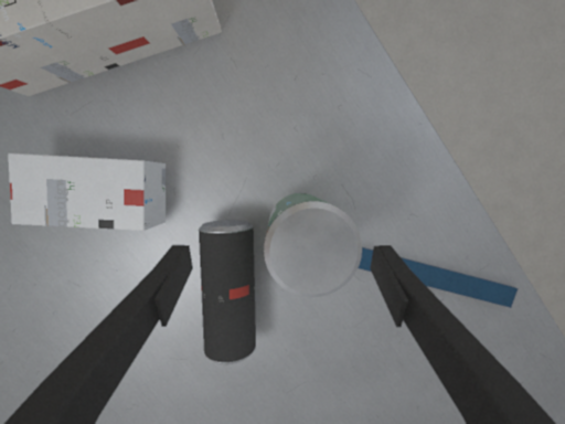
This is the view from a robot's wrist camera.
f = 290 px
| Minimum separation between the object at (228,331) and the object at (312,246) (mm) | 15 |
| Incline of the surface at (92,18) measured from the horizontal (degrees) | 90 |
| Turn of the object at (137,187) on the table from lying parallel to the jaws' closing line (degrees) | 3 |
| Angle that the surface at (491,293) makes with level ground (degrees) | 0 |
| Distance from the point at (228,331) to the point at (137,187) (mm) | 156 |
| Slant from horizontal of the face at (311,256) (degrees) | 0 |
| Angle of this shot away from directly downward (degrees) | 7 |
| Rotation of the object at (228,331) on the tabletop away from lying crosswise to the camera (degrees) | 89 |
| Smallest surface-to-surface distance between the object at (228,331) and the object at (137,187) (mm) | 43 |
